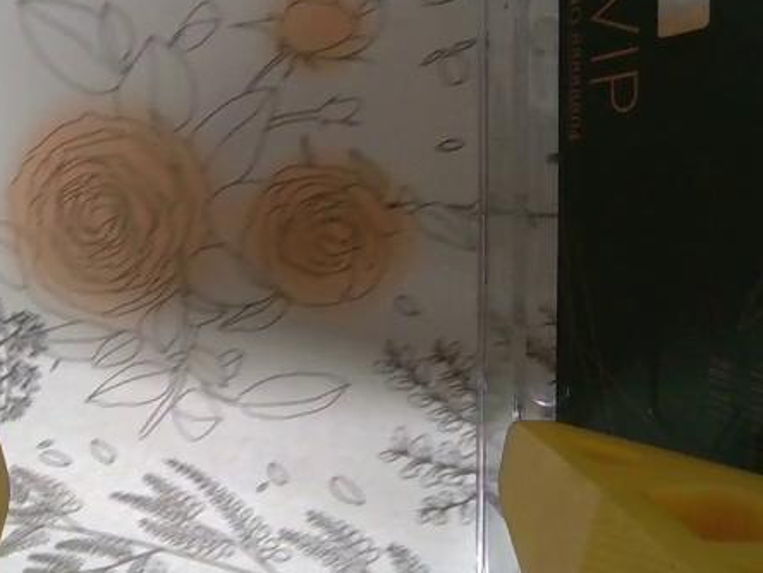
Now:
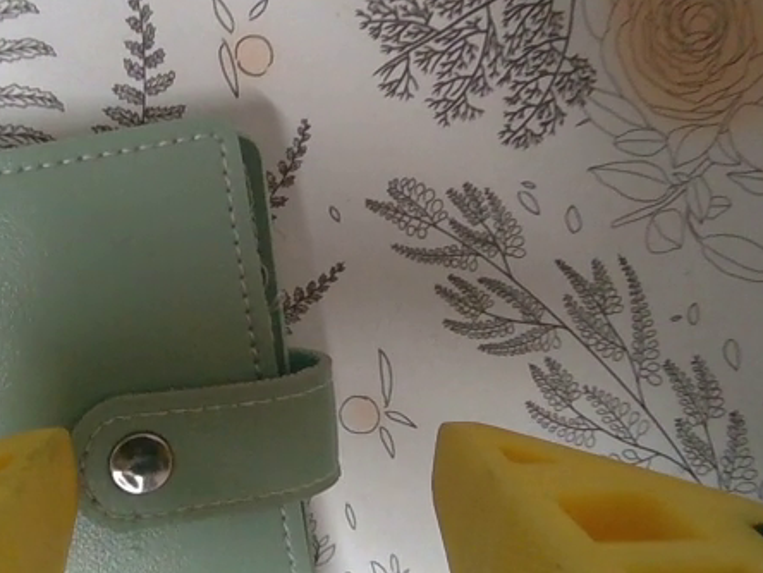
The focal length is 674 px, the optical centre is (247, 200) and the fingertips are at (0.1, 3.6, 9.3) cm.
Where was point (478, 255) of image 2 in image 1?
[42, 526]
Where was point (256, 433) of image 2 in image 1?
out of view
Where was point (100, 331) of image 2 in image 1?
out of view
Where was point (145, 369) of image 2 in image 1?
out of view
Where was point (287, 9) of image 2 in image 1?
out of view
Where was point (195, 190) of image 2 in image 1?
out of view
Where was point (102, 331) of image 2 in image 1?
out of view
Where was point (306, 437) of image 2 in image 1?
out of view
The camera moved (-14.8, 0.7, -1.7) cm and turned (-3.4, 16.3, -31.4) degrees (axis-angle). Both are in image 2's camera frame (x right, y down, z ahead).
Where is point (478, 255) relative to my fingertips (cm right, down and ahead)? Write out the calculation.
Match in image 1: (42, 526)
Lens distortion: small
Without the rotation = (42, 526) rotated by (3.4, -16.3, 31.4) degrees = (-339, 300)
Disparity in x = -339 - 478 = -817 px
Pixels from centre = -339 - 247 = -586 px
Depth = (focal length · move right - pixels from centre · move ahead) / disparity = (674 · (-14.8) - (-586) · (-1.7)) / (-817) = (-9975.2 - 996.2) / (-817) = -10971.4 / (-817) = 13.4 cm
Right of the camera = (x - centre x) · depth / focal length = (478 - 247) · 13.4 / 674 = 4.6 cm
Down from the camera = (y - centre y) · depth / focal length = (255 - 200) · 13.4 / 674 = 1.1 cm
Offset = (right, down, depth) - fingertips = (4.6, 1.1, 13.4) - (0.1, 3.6, 9.3) = (4.5, -2.5, 4.1) cm
If I closed now, would that point be between the fingertips? no
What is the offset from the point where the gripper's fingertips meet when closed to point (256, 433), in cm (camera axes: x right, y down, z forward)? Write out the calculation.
Match in image 1: out of view, so can't triangulate
Depth ≈ 10.8 cm
Right of the camera = (x - centre x) · depth / focal length = (256 - 247) · 10.8 / 674 = 0.1 cm
Down from the camera = (y - centre y) · depth / focal length = (433 - 200) · 10.8 / 674 = 3.7 cm
Offset = (right, down, depth) - fingertips = (0.1, 3.7, 10.8) - (0.1, 3.6, 9.3) = (0.0, 0.1, 1.5) cm
If I closed now, would that point be between the fingertips? maybe
